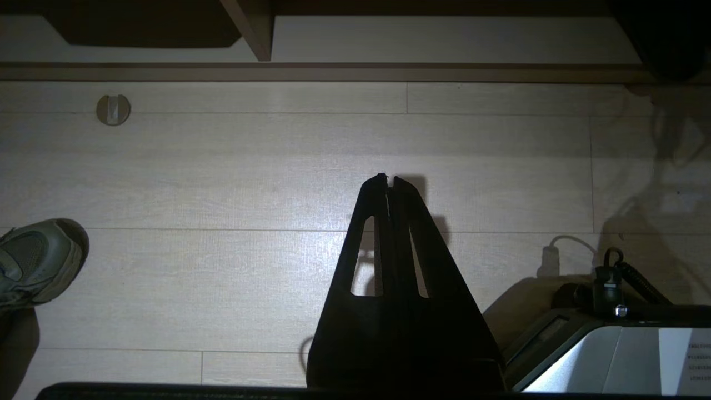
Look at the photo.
<question>Camera distance of the small round floor fitting near x=113, y=110?</question>
<answer>60.9 cm.</answer>
<question>Tell me how far into the scene pixel x=539, y=175 sits, measured from the camera.</question>
<answer>60.8 cm.</answer>
<question>What's the range from the camera to pixel x=615, y=150?</question>
<answer>61.1 cm.</answer>
<question>Please estimate how far the small round floor fitting near x=113, y=110 lies from pixel x=64, y=303.</question>
<answer>32.3 cm.</answer>
<question>Length of the straight line joining pixel x=127, y=246 and pixel x=292, y=216?</question>
<answer>27.2 cm.</answer>
<question>Range to pixel x=64, y=303?</question>
<answer>59.5 cm.</answer>
<question>Where along the depth axis is pixel x=127, y=246, counting from the camera?</question>
<answer>59.8 cm.</answer>
